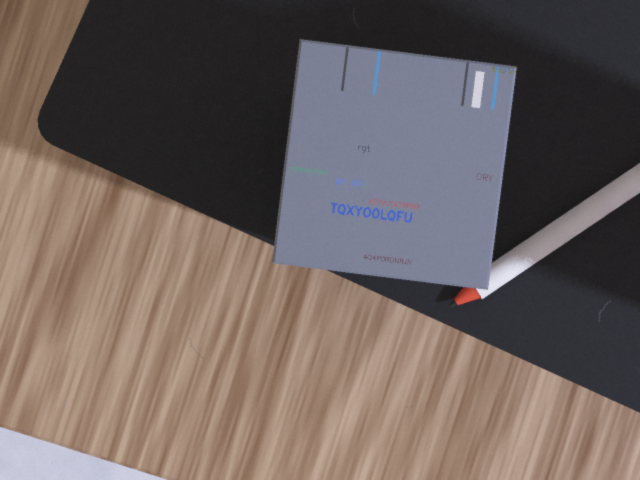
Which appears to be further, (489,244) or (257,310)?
(257,310)

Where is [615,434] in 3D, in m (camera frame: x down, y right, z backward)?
(0.091, 0.138, -0.648)

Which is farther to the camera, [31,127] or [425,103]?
[31,127]

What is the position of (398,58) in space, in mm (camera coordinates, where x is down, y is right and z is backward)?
(-58, 25, -443)

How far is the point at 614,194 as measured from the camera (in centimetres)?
63.3

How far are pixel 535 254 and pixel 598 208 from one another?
3.6cm

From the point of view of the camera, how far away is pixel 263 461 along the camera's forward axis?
64.7 centimetres

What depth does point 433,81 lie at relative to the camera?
17.44 inches

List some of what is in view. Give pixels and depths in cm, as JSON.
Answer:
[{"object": "box", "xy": [394, 164], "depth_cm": 44.4}]

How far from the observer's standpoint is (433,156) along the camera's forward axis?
1.456 feet

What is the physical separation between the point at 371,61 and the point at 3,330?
0.278 meters

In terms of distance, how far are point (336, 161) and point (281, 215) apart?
0.97 inches

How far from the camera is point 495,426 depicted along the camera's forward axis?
647mm

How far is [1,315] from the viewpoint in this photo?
644 mm

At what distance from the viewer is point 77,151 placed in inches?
25.27

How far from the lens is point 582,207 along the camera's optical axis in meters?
0.634

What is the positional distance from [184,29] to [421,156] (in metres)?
0.230
